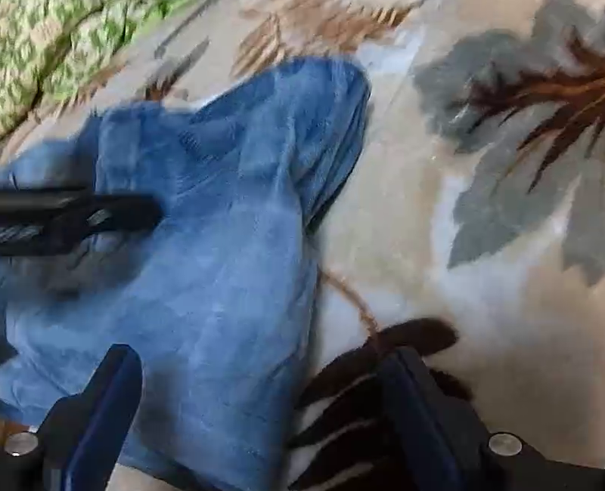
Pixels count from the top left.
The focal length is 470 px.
Q1. Looking at this photo, what's the depth of the spot at [219, 373]? Roughly is fine.
A1. 133 millimetres.

Q2. From the camera's viewpoint, is the spot at [507, 7] closer in than the spot at [571, 232]?
A2. No.

Q3. How long would a straight line from the spot at [370, 122] to the spot at [571, 232] be? Roughly is fine.
A3. 107 millimetres.

Q4. Next: depth of the spot at [391, 225] minus depth of the spot at [208, 430]. Roughly is fine.
A4. 35 millimetres.

Q5. What's the depth to the spot at [370, 122]? Roughly is fine.
A5. 204 millimetres.

